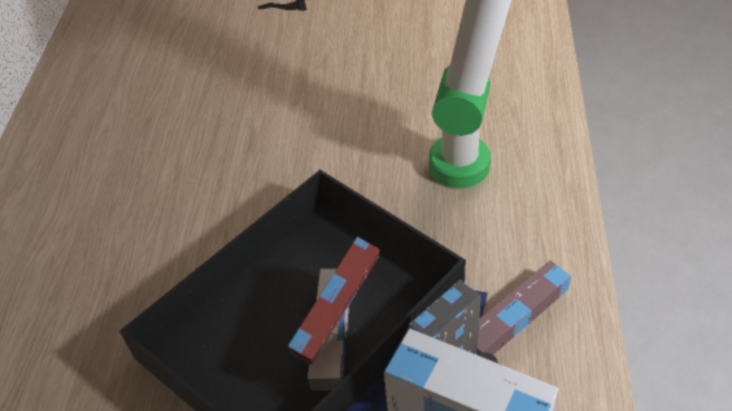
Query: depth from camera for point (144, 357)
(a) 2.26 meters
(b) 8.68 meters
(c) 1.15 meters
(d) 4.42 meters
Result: c
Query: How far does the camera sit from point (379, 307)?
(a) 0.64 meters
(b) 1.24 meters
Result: b
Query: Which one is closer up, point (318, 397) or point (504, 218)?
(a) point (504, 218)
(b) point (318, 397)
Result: b
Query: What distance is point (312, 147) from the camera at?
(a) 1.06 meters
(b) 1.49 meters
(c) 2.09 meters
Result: b
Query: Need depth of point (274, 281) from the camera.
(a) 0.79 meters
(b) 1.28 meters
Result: b
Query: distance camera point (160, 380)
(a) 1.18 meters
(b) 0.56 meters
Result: a
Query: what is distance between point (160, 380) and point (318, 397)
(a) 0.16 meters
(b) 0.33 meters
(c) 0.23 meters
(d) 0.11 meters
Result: c
